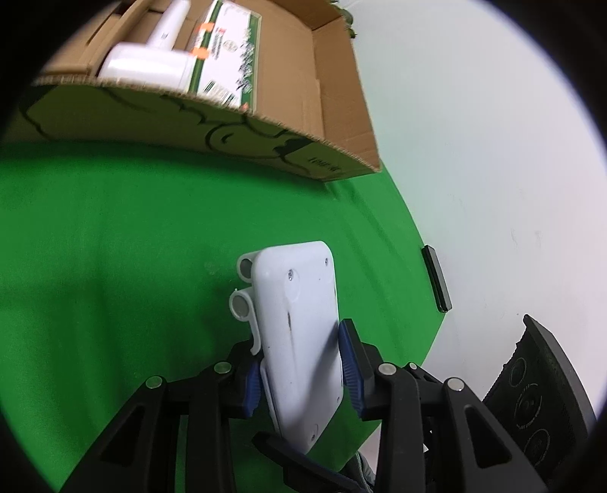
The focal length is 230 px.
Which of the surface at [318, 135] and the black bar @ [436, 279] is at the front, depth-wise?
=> The surface at [318, 135].
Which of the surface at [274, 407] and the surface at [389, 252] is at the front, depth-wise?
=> The surface at [274, 407].
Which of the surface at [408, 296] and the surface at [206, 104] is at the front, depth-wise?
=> The surface at [206, 104].
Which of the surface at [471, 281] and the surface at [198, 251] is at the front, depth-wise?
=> The surface at [198, 251].
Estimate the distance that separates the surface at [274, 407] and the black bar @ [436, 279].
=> 51.4 cm.
